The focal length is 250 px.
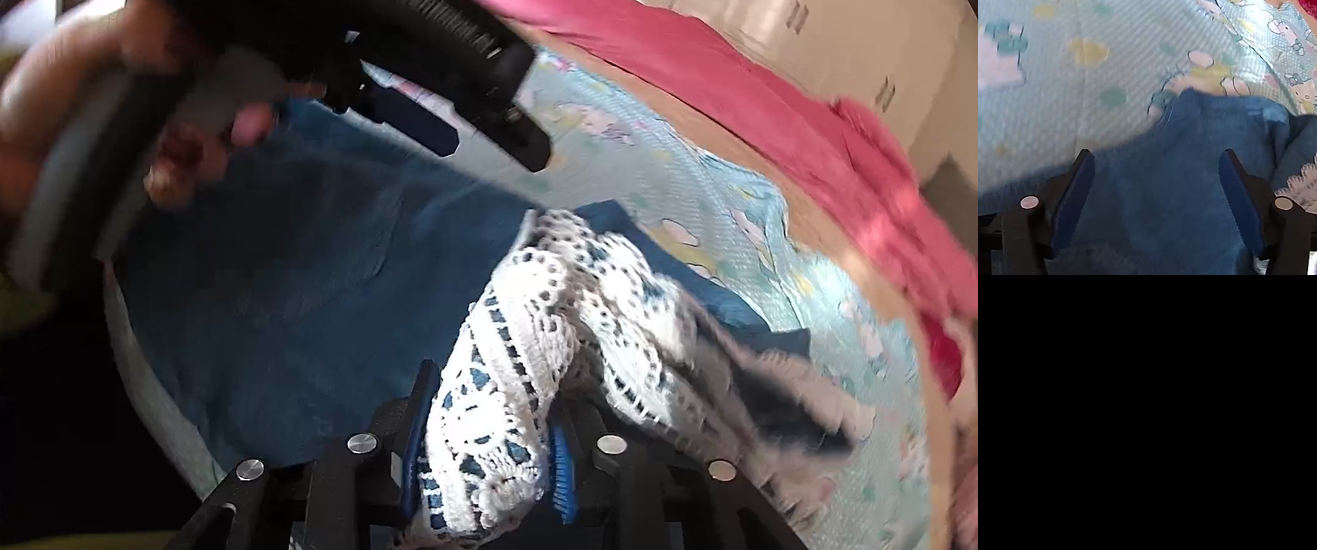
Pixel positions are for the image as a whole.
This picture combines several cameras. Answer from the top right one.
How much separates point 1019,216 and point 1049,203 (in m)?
0.012

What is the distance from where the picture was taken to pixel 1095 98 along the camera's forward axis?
0.179 meters

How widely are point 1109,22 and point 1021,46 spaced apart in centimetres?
9.0

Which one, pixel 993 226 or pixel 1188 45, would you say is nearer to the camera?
pixel 993 226

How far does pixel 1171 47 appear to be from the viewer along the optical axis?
0.237 m

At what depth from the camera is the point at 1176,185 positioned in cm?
16.3

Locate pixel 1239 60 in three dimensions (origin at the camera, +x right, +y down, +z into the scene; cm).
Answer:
(11.9, -9.6, 29.1)

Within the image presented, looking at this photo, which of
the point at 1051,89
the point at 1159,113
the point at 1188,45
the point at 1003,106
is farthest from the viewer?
the point at 1188,45

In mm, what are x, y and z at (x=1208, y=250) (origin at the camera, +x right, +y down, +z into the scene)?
(41, 80, 155)

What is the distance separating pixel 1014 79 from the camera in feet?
0.505

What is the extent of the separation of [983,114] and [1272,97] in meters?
0.316

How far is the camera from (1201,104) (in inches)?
7.74

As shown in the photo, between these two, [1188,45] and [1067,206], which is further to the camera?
[1188,45]

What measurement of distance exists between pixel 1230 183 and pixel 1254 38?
33.7 centimetres

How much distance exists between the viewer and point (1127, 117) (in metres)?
0.185

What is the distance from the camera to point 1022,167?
136mm

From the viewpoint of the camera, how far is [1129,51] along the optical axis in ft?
0.694

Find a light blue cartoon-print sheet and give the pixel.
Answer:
(1036, 32)
